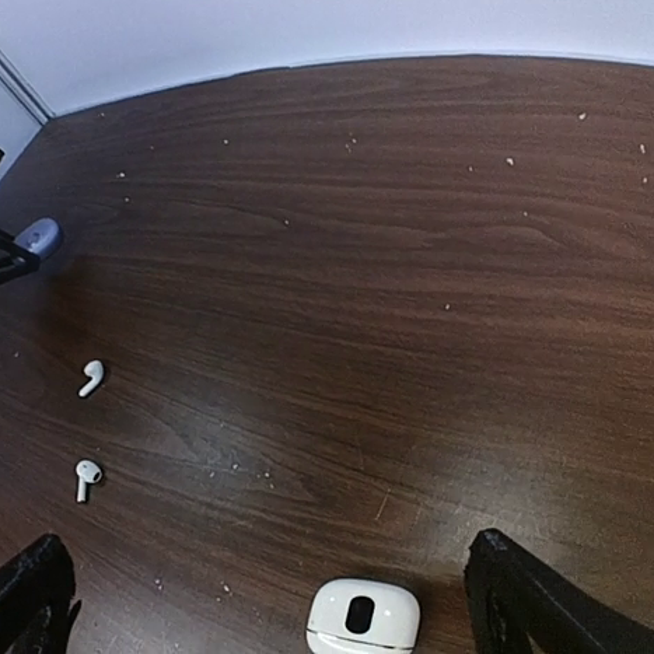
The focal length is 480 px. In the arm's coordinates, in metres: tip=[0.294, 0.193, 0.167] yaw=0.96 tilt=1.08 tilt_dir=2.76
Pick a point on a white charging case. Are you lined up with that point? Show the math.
White charging case: pixel (357, 615)
Spot straight below the gripper: (386, 584)
Error right in the image ≈ -0.015 m
Error up in the image ≈ -0.014 m
Image right, in the arm's axes = (cos(yaw), sin(yaw)) = (cos(0.96), sin(0.96)) = (0.574, 0.819)
Image up, in the arm's axes = (-sin(yaw), cos(yaw)) = (-0.819, 0.574)
Move = error right × image right + error up × image up = -0.015 × (0.574, 0.819) + (-0.014) × (-0.819, 0.574) = (0.003, -0.020) m
New position = tip + move = (0.294, 0.193) + (0.003, -0.020) = (0.297, 0.173) m
Distance to move = √(0.003² + (-0.020)²) = 0.02022 m
Lined up (within 0.02 m)? 0.02022 ≥ 0.02, so no
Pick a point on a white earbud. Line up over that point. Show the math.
White earbud: pixel (90, 472)
Spot straight below the gripper: (386, 584)
Error right in the image ≈ -0.200 m
Error up in the image ≈ 0.082 m
Image right, in the arm's axes = (cos(yaw), sin(yaw)) = (cos(0.96), sin(0.96)) = (0.574, 0.819)
Image up, in the arm's axes = (-sin(yaw), cos(yaw)) = (-0.819, 0.574)
Move = error right × image right + error up × image up = -0.200 × (0.574, 0.819) + 0.082 × (-0.819, 0.574) = (-0.182, -0.117) m
New position = tip + move = (0.294, 0.193) + (-0.182, -0.117) = (0.112, 0.076) m
Distance to move = √((-0.182)² + (-0.117)²) = 0.216 m
Lined up before the move (within 0.02 m)? 0.216 ≥ 0.02, so no
